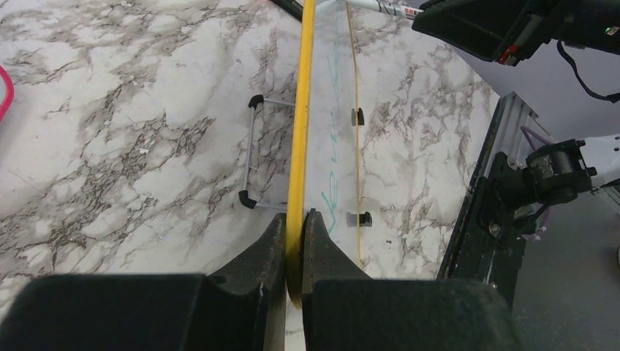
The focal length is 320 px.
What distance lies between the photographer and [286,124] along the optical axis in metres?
0.437

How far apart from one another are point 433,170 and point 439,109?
0.143 meters

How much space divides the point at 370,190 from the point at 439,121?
240mm

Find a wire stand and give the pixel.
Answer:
(249, 142)

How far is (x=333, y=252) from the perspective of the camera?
3.72 inches

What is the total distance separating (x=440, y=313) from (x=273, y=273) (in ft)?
0.175

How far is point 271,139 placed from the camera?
0.418 metres

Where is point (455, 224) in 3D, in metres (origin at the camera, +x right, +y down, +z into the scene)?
(0.232, 0.073, 0.515)

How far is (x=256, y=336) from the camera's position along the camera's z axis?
6.1 cm

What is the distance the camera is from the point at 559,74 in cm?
68.2

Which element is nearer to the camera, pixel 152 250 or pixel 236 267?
pixel 236 267

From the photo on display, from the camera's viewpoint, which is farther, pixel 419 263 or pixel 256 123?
pixel 419 263

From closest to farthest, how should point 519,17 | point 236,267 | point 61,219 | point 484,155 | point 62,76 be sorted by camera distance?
point 236,267
point 519,17
point 61,219
point 62,76
point 484,155

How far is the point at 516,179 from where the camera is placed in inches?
21.17

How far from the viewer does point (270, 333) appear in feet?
0.201

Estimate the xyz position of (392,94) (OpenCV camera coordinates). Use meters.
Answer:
(0.142, -0.150, 0.563)

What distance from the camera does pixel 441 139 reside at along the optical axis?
57.9 centimetres

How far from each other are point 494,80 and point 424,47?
225 mm
